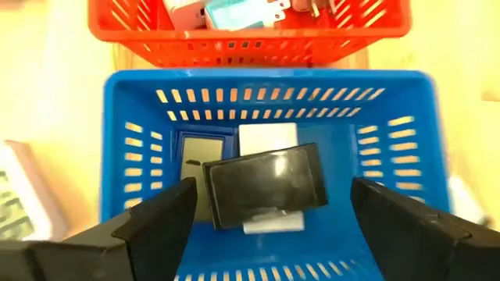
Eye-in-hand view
[request] The blue basket located at x=362, y=112 — how far ahead of the fingertips along the approach axis?
[reply] Around 2.5 in forward.
[request] I need to center on the blue basket located at x=362, y=112. Shift left or right?
[reply] Looks like right.
[request] Tell me how to nudge the arm so it's aiming right at the red basket located at x=137, y=19.
[reply] Move 3.0 in to the left and 2.9 in up to align with the red basket located at x=137, y=19.
[request] How far into the scene is the red basket located at x=137, y=19, counting from the camera?
[reply] Estimated at 5.6 in.
[request] Please tell me how far I should go up or down in the gripper's frame to center on the blue basket located at x=362, y=112.
[reply] Looks like 0.7 in up.
